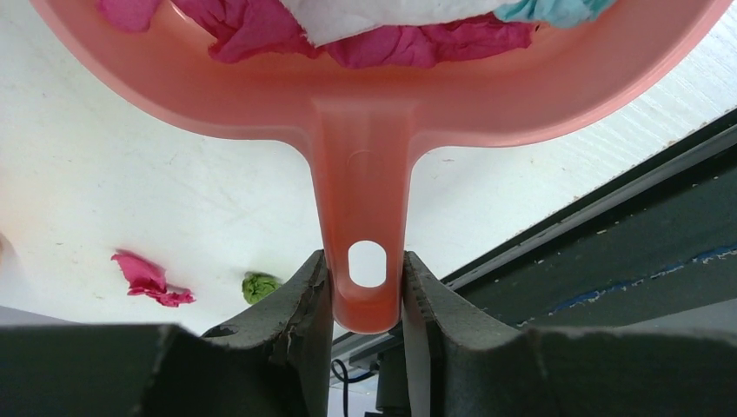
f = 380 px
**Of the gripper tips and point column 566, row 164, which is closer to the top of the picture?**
Point column 566, row 164 is nearer the top of the picture than the gripper tips.

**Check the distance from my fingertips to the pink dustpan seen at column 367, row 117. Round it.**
The pink dustpan seen at column 367, row 117 is 0.07 m away.

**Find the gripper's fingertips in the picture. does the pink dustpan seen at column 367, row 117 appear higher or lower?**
The pink dustpan seen at column 367, row 117 is higher in the picture.

